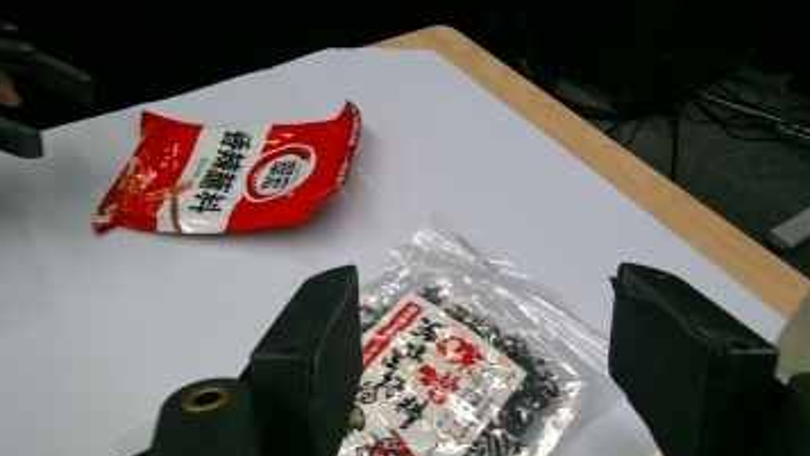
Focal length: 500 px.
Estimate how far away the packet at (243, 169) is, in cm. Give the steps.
True size ~ 20.1 cm
Endpoints: (119, 175), (350, 165)
Apparent size = sqrt((350 - 119)**2 + (175 - 165)**2) = 231 px
Depth = focal length * true size / apparent size = 500 * 20.1 / 231 = 43.5 cm
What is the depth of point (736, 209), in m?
1.433
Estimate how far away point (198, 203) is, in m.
0.413
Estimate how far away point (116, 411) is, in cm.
31.1
